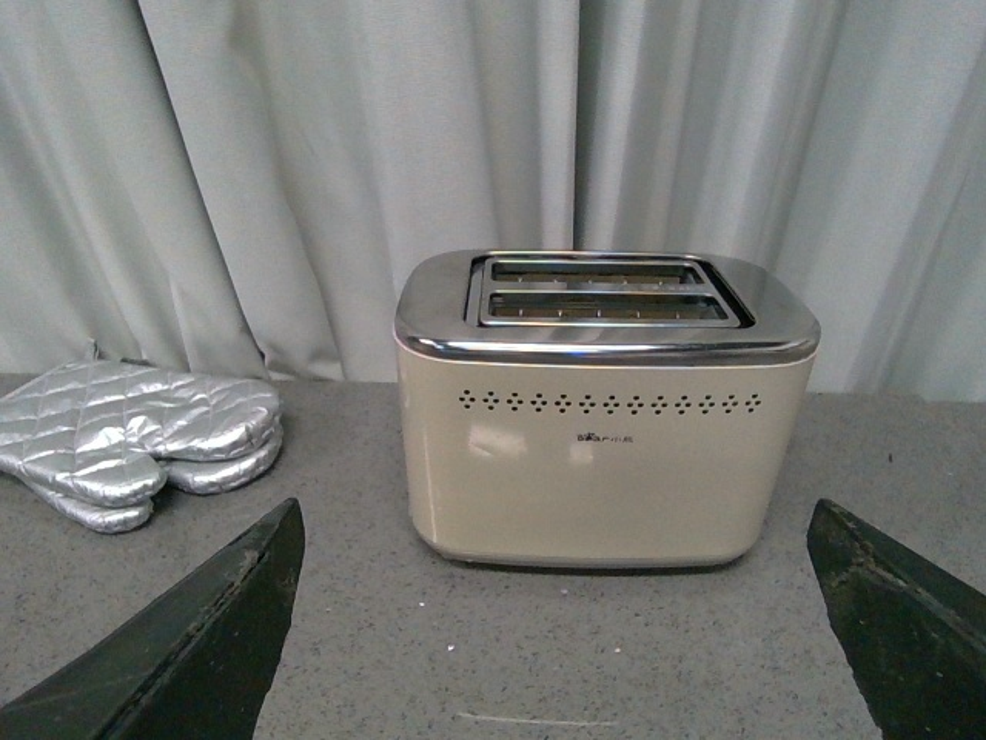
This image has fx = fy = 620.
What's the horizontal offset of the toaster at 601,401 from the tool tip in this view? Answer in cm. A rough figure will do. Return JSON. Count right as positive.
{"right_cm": 5}
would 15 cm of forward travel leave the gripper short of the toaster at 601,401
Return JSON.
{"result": true}
